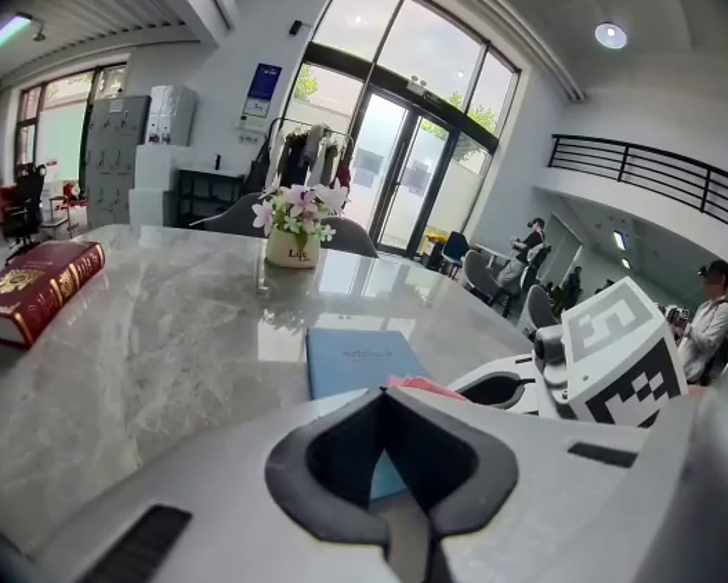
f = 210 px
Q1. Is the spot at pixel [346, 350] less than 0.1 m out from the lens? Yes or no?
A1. no

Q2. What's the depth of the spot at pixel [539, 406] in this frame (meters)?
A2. 0.102 m

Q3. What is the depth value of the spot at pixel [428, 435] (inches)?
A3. 2.7 in

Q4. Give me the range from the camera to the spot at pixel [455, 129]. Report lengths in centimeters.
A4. 276.4 cm

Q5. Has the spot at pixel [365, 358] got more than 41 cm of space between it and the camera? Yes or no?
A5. no

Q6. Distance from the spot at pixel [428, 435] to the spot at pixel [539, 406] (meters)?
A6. 0.098 m

